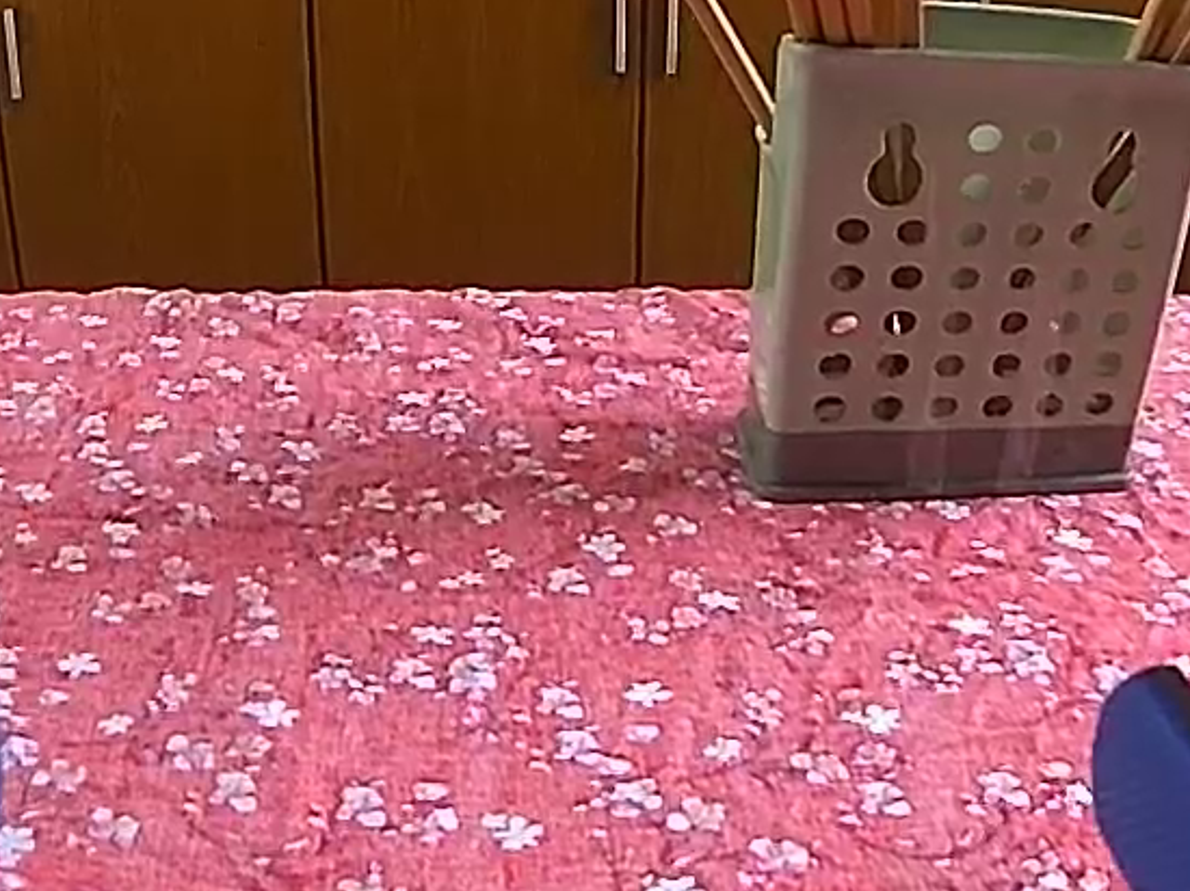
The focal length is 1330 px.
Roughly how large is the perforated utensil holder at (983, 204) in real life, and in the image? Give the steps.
Physical size ~ 15.5 cm
Edge pixels: (962, 494), (1001, 6)
Size in the image = sqrt((1001 - 962)**2 + (494 - 6)**2) = 490 px
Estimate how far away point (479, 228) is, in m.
1.581
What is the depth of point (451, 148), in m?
1.534
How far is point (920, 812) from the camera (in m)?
0.279
